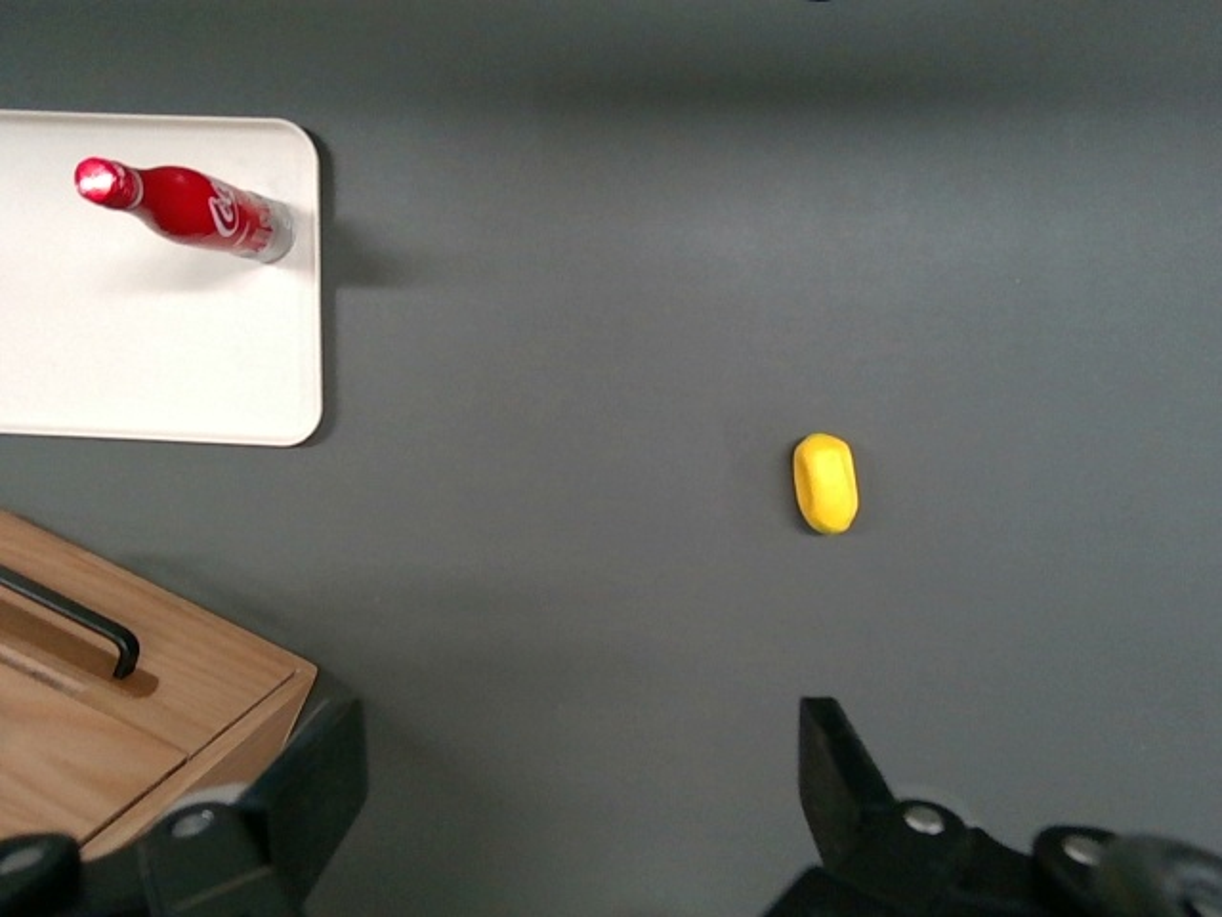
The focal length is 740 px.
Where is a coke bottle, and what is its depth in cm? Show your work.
Position in the image: (184, 205)
Edges: (172, 240), (195, 171)
Apparent span = sqrt((195 - 172)^2 + (240 - 171)^2) = 73 px
Actual span ≈ 4.8 cm
Depth = focal length * actual span / apparent span = 740 * 4.8 / 73 = 48.7 cm
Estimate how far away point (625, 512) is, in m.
0.633
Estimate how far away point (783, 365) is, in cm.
61.1
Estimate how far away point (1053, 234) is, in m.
0.589
